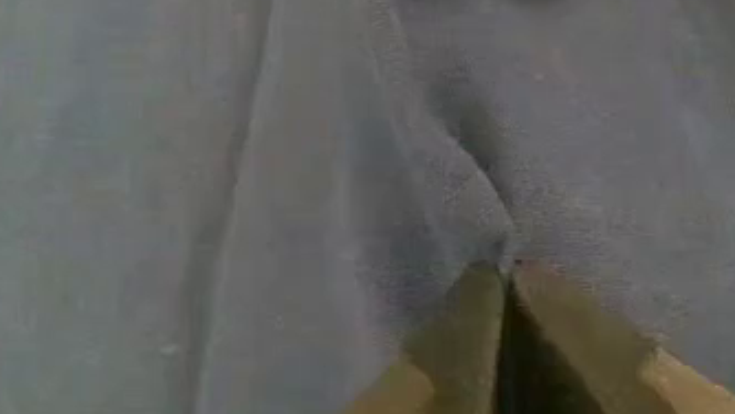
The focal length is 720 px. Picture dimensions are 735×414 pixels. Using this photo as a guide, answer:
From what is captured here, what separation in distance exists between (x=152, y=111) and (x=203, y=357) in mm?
74

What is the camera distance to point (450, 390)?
0.065m

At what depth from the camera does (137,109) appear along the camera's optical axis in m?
0.212

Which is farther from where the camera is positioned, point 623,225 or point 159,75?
point 159,75

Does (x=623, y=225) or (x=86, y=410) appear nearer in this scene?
(x=623, y=225)

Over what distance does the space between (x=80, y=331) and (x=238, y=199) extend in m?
0.055

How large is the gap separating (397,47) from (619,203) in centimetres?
6.3

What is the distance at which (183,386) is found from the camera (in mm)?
184

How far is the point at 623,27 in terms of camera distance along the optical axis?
0.172 metres

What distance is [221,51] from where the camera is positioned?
0.684 ft

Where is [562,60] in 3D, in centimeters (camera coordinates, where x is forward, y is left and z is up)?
(17.0, -4.8, 3.6)

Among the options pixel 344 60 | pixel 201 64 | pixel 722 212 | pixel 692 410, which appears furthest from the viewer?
pixel 201 64

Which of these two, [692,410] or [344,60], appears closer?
[692,410]

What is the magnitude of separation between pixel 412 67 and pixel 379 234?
0.040m

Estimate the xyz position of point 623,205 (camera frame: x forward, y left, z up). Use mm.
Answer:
(158, -58, 0)

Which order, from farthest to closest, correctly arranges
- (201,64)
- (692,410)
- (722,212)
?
(201,64) → (722,212) → (692,410)

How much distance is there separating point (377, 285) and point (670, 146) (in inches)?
2.99

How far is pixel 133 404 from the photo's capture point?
18.6 cm

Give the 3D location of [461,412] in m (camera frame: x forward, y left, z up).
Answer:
(0.061, -0.008, -0.017)

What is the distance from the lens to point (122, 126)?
21.1 cm

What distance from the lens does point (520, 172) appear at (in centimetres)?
15.9

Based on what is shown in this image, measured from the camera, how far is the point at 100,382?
0.624 feet

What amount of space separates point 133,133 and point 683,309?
154 mm
